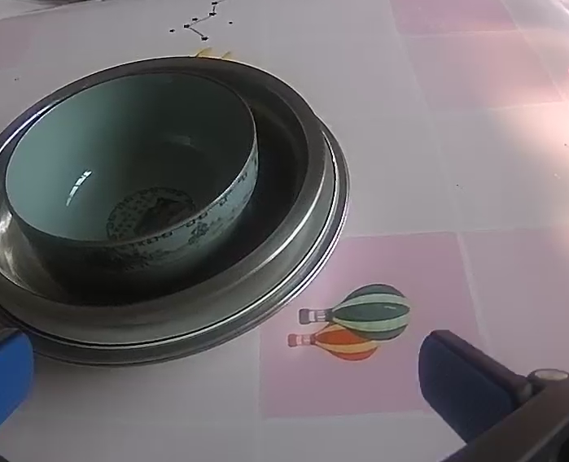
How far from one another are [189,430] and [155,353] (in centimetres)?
4.0

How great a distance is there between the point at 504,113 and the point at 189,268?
23.7 centimetres

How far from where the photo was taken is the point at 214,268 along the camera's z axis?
246 millimetres

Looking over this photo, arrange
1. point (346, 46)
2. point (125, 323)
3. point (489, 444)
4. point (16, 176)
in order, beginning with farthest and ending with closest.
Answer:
1. point (346, 46)
2. point (16, 176)
3. point (125, 323)
4. point (489, 444)

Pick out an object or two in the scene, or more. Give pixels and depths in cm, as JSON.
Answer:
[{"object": "table", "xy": [541, 202], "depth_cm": 31.4}, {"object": "teal ceramic bowl", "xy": [134, 178], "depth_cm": 31.2}, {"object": "metal bowl", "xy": [289, 219], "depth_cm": 24.6}]

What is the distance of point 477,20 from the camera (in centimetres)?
44.8

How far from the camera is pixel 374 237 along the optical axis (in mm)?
309

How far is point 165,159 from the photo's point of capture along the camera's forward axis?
1.015 ft

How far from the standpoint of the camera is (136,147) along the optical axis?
31.0cm

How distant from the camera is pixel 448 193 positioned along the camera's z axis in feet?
1.066

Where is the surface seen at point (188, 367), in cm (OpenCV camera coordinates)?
(-4.2, 6.1, 26.4)

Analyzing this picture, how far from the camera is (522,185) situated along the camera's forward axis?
325mm

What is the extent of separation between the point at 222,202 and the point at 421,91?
0.680 ft

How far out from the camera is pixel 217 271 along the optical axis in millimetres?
247

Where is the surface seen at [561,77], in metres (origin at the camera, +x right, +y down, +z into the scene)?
(0.198, -0.105, 0.390)

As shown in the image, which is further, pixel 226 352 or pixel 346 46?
pixel 346 46

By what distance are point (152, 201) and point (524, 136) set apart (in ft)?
0.735

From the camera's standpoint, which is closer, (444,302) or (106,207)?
(444,302)
